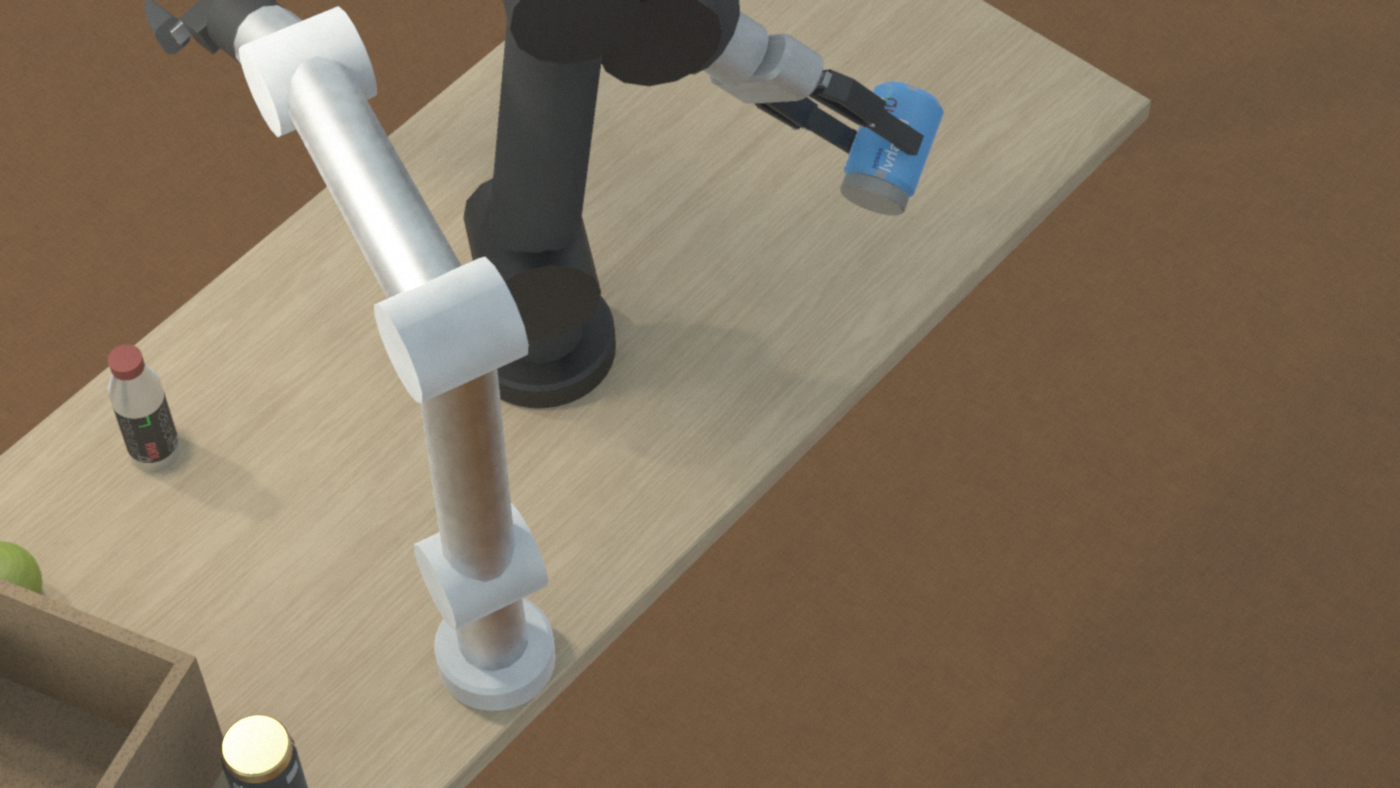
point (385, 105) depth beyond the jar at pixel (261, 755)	1.8 meters
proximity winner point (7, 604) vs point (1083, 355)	point (7, 604)
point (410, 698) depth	2.4 meters
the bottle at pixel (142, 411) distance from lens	2.5 meters
